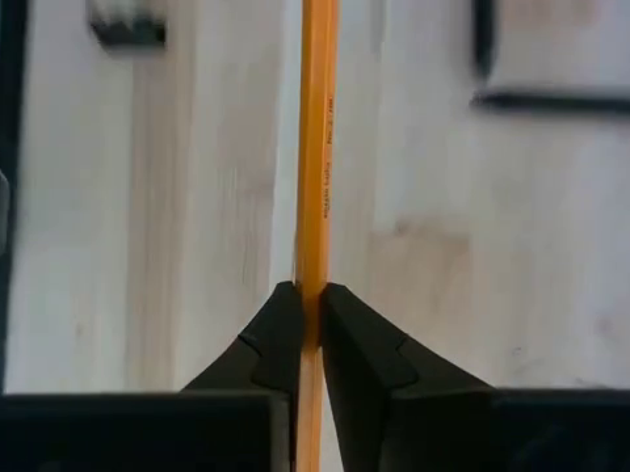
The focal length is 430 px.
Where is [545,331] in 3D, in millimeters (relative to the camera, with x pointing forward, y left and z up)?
(189, -97, -40)

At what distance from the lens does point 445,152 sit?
7.61 inches

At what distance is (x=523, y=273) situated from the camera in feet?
0.623

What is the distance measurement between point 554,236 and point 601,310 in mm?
35

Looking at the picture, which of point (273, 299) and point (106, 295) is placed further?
point (106, 295)

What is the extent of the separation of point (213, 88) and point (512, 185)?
144 millimetres

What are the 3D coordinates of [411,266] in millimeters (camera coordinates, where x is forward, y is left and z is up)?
(194, -42, -14)

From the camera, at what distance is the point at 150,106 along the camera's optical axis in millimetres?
207

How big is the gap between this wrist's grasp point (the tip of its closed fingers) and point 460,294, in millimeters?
103

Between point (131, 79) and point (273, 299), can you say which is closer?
point (273, 299)

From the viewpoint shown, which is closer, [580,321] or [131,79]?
[580,321]

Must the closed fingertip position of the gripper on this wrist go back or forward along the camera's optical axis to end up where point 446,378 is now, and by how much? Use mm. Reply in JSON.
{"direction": "back", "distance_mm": 45}

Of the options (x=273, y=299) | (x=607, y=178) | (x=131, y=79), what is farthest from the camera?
(x=131, y=79)

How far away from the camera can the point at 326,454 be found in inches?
7.59

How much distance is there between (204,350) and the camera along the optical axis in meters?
0.203

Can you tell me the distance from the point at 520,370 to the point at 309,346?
13.3 centimetres

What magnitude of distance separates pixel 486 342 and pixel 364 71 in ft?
0.433

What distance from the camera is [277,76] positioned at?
20.1cm

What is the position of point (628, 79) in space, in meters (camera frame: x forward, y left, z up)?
(0.186, -0.129, 0.065)

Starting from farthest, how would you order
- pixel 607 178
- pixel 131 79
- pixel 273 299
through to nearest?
pixel 131 79, pixel 607 178, pixel 273 299

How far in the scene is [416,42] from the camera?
19.5cm

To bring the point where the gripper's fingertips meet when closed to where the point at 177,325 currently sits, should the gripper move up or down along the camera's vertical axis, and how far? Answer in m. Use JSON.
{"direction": "down", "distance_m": 0.026}

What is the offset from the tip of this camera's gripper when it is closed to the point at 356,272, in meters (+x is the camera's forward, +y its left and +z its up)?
(0.087, -0.018, 0.001)

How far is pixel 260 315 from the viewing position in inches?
3.35

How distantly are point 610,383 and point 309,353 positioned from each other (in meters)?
0.157

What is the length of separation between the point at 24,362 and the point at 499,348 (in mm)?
234

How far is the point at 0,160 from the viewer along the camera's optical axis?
20.8 cm
